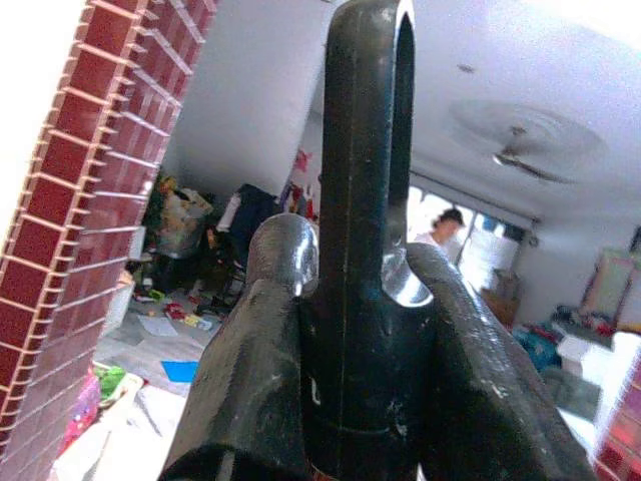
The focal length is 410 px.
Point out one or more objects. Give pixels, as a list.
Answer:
- person (440, 225)

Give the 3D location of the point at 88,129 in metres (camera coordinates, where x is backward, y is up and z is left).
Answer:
(-0.431, 0.117, 0.249)

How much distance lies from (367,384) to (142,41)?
1.603 ft

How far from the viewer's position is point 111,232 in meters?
0.527

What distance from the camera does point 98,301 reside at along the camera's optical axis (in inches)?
22.23

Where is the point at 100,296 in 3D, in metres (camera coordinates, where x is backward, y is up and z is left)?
(-0.561, -0.076, 0.307)

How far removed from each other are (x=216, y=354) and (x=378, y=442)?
0.095ft

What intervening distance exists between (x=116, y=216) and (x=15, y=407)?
0.240 m

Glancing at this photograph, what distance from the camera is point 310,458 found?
0.069 metres

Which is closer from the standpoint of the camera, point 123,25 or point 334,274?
point 334,274

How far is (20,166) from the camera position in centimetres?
43.5

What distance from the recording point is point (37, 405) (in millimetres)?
500

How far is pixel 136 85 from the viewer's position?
45.8cm

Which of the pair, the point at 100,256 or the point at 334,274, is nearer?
the point at 334,274

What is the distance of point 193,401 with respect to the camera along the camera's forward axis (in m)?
0.057

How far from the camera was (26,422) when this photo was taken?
1.606 ft

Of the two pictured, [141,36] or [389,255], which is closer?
[389,255]

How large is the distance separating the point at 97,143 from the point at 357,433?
1.520 feet
